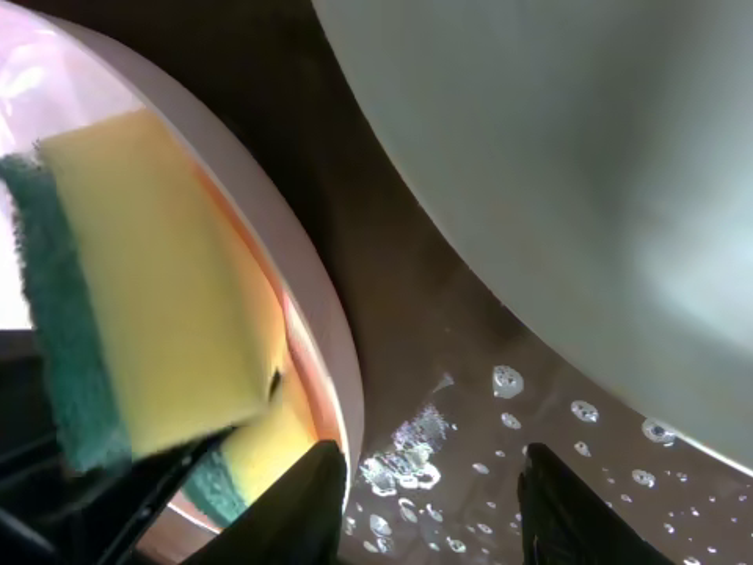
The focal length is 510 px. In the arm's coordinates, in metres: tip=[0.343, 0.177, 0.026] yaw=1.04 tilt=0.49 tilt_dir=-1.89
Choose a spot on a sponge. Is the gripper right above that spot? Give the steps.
Sponge: pixel (148, 327)
Spot straight below the gripper: (492, 368)
Offset right in the picture ≈ -0.050 m
Offset up in the picture ≈ 0.024 m
Picture right, in the arm's axes = (cos(yaw), sin(yaw)) = (cos(1.04), sin(1.04)) = (0.506, 0.862)
Picture up, in the arm's axes = (-sin(yaw), cos(yaw)) = (-0.862, 0.506)
Move = offset right × picture right + offset up × picture up = -0.050 × (0.506, 0.862) + 0.024 × (-0.862, 0.506) = (-0.046, -0.031) m
Goal = tip + move = (0.343, 0.177) + (-0.046, -0.031) = (0.297, 0.146) m
Length of the move = √((-0.046)² + (-0.031)²) = 0.055 m
Lined up (within 0.02 m)? 0.055 ≥ 0.02, so no
